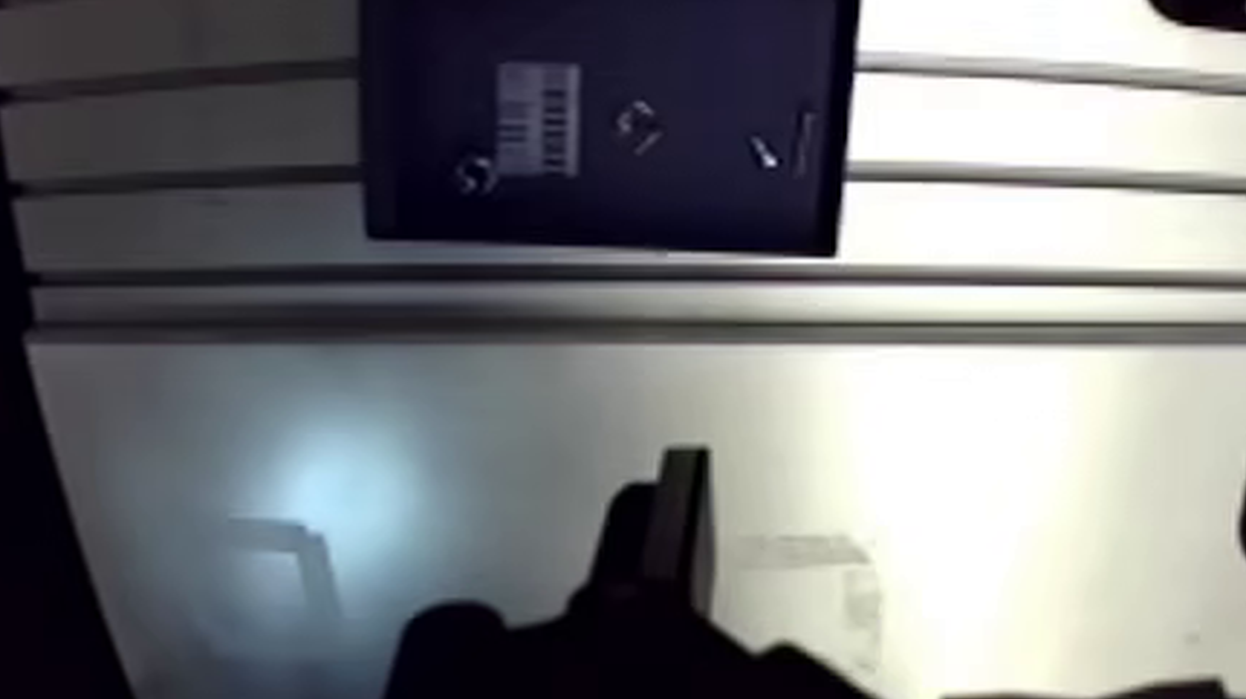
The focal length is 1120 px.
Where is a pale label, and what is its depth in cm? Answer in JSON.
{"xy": [542, 99], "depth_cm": 46.8}
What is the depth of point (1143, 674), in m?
0.619
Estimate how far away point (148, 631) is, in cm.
56.4
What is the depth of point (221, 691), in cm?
58.5
